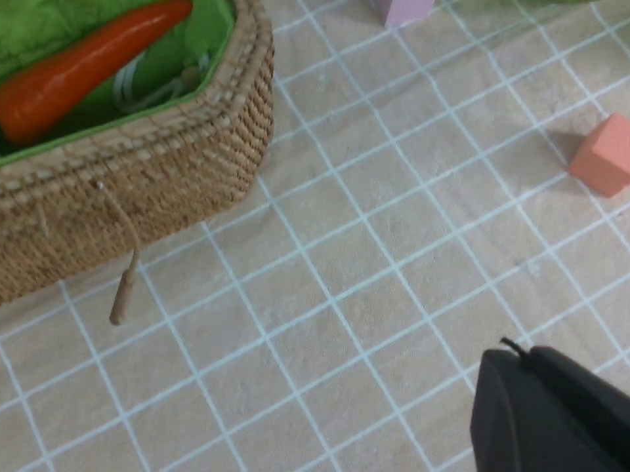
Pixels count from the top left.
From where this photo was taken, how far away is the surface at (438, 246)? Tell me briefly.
Roughly 39.1 cm from the viewpoint.
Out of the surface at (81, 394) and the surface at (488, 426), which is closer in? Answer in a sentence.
The surface at (488, 426) is in front.
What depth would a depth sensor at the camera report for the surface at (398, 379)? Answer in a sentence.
I'd say 36.1 cm.
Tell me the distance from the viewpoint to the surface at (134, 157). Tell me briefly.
About 27.7 cm.
